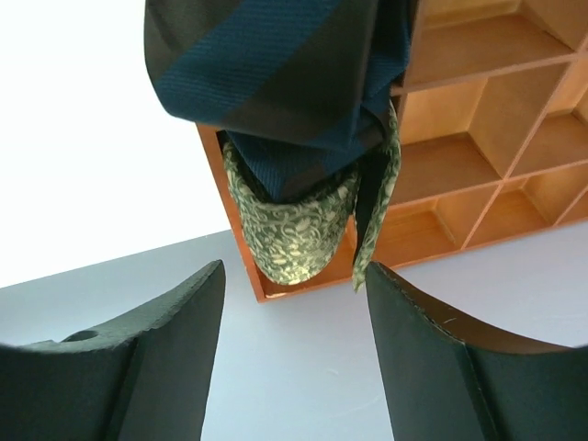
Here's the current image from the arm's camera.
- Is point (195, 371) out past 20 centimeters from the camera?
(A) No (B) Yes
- A
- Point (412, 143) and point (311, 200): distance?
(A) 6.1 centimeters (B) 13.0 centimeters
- B
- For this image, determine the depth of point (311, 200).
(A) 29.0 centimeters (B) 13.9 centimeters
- B
